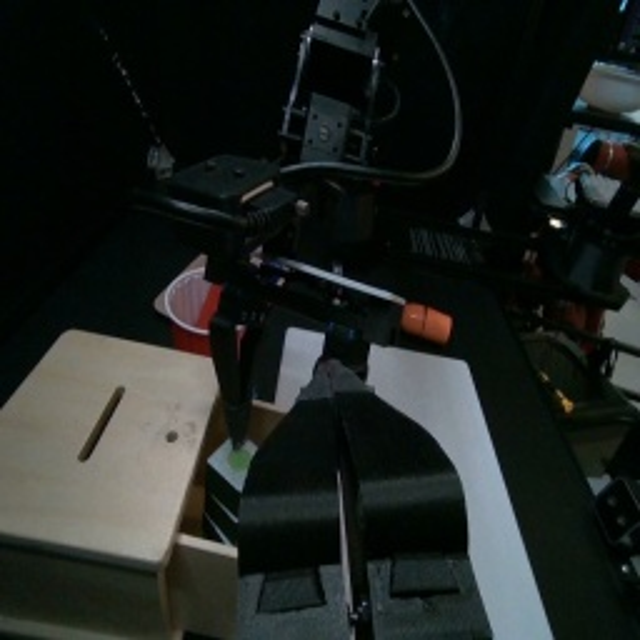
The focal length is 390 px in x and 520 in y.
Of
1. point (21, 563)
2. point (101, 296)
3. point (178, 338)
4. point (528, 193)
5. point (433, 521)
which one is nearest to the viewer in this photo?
point (433, 521)

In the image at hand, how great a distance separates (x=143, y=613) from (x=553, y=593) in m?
0.38

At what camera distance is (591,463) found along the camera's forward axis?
941mm

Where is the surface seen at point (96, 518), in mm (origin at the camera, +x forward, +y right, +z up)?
(249, -146, -94)

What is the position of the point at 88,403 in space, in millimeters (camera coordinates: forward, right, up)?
(307, -186, -46)

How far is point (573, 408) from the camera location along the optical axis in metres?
0.85

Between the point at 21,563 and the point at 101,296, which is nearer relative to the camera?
the point at 21,563

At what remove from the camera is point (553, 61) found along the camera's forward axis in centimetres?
81.9

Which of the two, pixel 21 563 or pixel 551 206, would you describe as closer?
pixel 21 563

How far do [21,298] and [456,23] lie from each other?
0.89 metres

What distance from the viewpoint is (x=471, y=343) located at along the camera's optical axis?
646 mm

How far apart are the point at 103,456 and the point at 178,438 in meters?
0.05

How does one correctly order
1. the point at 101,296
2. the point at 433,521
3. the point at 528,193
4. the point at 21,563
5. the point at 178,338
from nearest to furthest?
the point at 433,521 → the point at 21,563 → the point at 178,338 → the point at 101,296 → the point at 528,193

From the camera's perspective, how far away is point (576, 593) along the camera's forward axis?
15.07 inches

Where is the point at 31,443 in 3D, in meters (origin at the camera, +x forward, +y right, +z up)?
(0.278, -0.211, -0.064)

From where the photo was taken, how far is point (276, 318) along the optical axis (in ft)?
2.02

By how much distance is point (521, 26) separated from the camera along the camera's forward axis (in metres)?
0.80

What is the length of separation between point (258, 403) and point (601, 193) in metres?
1.08

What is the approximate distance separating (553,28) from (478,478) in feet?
2.55

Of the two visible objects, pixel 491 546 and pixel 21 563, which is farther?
pixel 491 546

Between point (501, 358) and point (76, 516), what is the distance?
596 mm

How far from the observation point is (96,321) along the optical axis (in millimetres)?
559

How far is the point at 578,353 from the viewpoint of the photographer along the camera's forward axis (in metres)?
1.02
